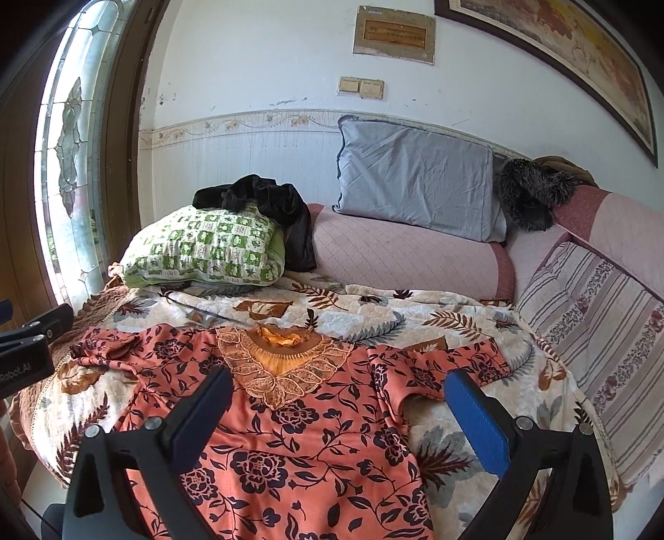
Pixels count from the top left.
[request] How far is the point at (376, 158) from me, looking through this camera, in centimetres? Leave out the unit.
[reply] 76.1
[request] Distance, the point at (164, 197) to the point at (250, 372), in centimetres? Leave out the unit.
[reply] 110.3
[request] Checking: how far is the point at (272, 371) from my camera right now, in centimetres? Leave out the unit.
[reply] 44.0
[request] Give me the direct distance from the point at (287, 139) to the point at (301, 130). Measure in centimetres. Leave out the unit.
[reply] 6.6
